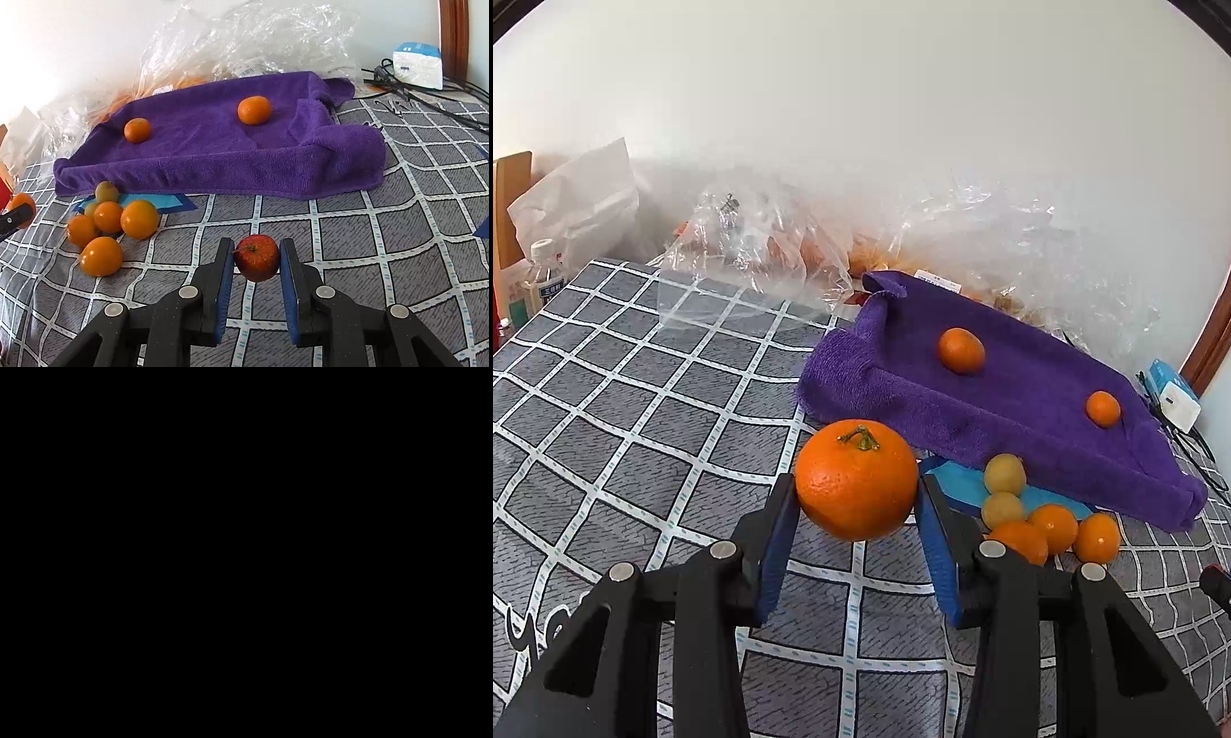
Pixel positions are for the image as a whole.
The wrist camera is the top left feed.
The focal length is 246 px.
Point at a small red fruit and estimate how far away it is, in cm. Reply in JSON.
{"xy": [257, 257], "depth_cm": 10.5}
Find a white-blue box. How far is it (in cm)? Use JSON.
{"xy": [417, 65], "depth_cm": 30.3}
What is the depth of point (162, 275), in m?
0.16
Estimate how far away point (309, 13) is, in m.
0.32
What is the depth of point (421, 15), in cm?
35.5
